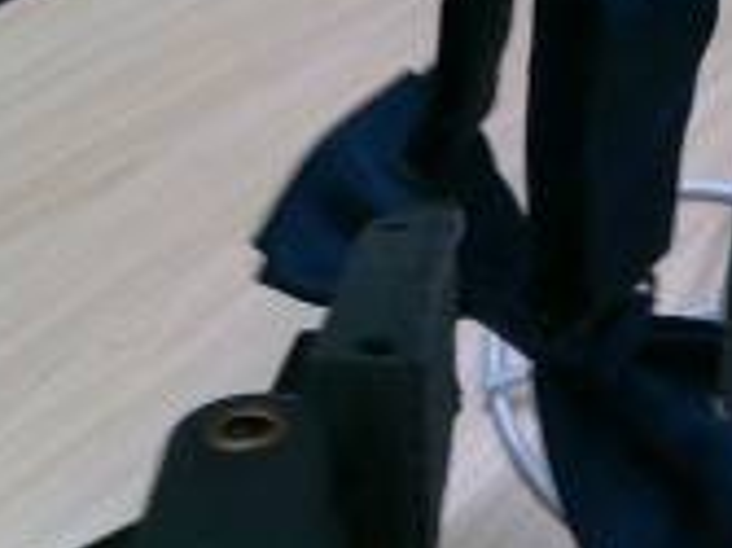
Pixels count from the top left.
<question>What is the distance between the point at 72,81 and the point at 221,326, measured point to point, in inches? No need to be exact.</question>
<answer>5in</answer>
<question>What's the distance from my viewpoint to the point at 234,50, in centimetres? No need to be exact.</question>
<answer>39cm</answer>
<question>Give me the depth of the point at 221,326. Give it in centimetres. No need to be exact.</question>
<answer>31cm</answer>
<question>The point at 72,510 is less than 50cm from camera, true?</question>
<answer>Yes</answer>
